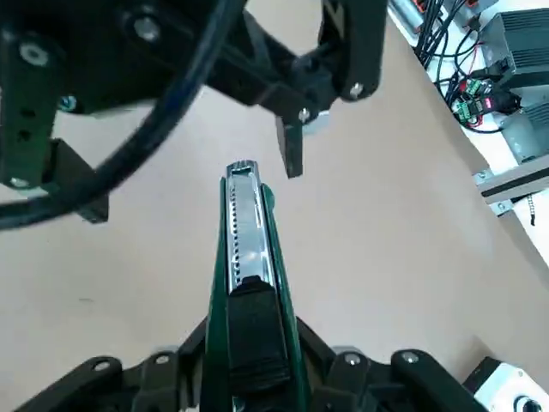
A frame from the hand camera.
Estimate the distance between the camera and the point at column 146, row 306. Give it in millimeters.
about 512 millimeters
distance camera the knife at column 244, row 233
Give it in millimeters.
about 137 millimeters
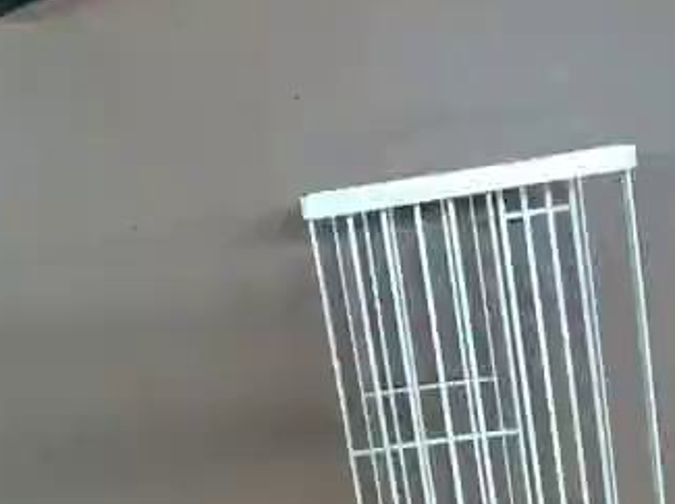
Estimate the distance between the camera and the point at column 632, row 353. Give it in millimeters.
about 592 millimeters
distance camera the rack at column 489, row 424
Give it in millimeters.
about 607 millimeters
